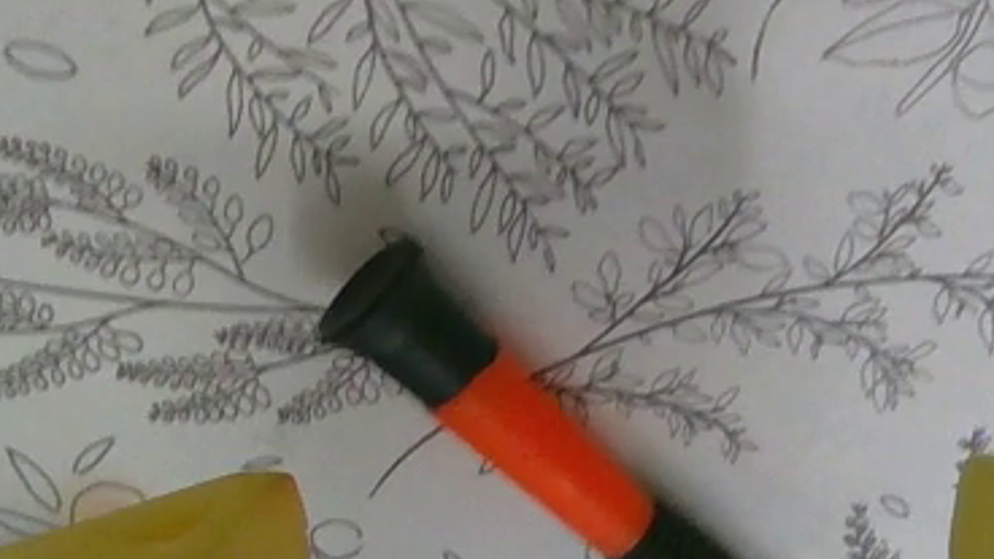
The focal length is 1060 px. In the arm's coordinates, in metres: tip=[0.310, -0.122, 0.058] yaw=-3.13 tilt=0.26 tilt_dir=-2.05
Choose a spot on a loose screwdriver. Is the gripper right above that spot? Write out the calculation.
Loose screwdriver: pixel (549, 468)
Going straight down, the gripper lands at: (583, 318)
Offset right in the picture ~ -0.005 m
Offset up in the picture ~ -0.018 m
Picture right, in the arm's axes = (cos(yaw), sin(yaw)) = (cos(-3.13), sin(-3.13)) = (-1.000, -0.012)
Picture up, in the arm's axes = (-sin(yaw), cos(yaw)) = (0.012, -1.000)
Move = offset right * picture right + offset up * picture up = -0.005 * (-1.000, -0.012) + (-0.018) * (0.012, -1.000) = (0.005, 0.018) m
Goal = tip + move = (0.310, -0.122) + (0.005, 0.018) = (0.315, -0.104) m
Distance to move = sqrt(0.005**2 + 0.018**2) = 0.019 m
Lined up (within 0.02 m)? 0.019 < 0.02, so yes
